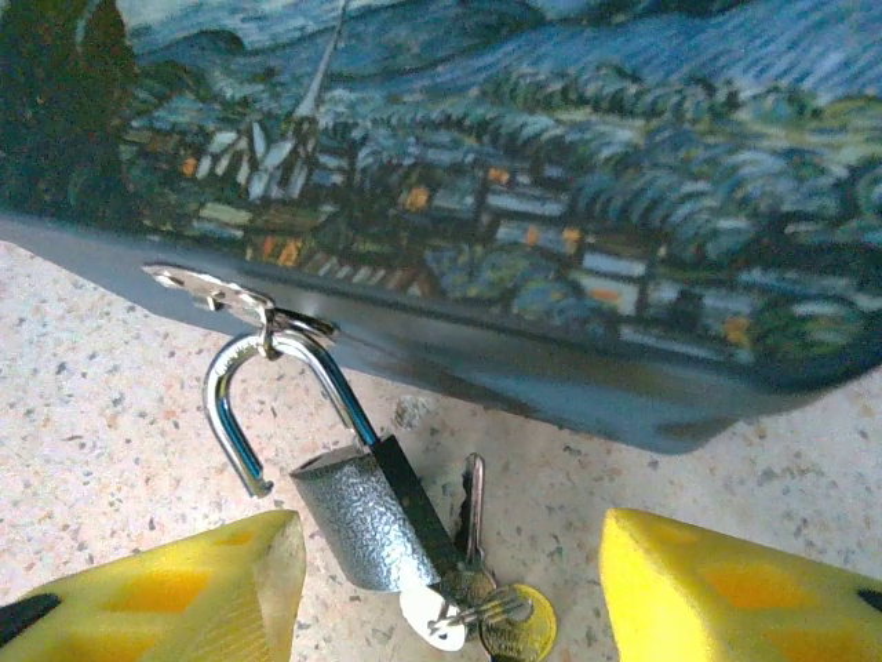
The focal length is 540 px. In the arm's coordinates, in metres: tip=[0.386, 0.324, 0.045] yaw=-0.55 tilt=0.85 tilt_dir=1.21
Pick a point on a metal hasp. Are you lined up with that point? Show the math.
Metal hasp: pixel (207, 291)
Going straight down, the gripper lands at: (478, 538)
Offset right in the image: about -0.034 m
Offset up in the image: about 0.038 m
Image right, in the arm's axes = (cos(yaw), sin(yaw)) = (cos(-0.55), sin(-0.55)) = (0.853, -0.523)
Image up, in the arm's axes = (-sin(yaw), cos(yaw)) = (0.523, 0.853)
Move = offset right * image right + offset up * image up = -0.034 * (0.853, -0.523) + 0.038 * (0.523, 0.853) = (-0.009, 0.050) m
Goal = tip + move = (0.386, 0.324) + (-0.009, 0.050) = (0.377, 0.374) m
Length of the move = sqrt((-0.009)^2 + 0.050^2) = 0.051 m
Lined up (within 0.02 m)? 0.051 >= 0.02, so no
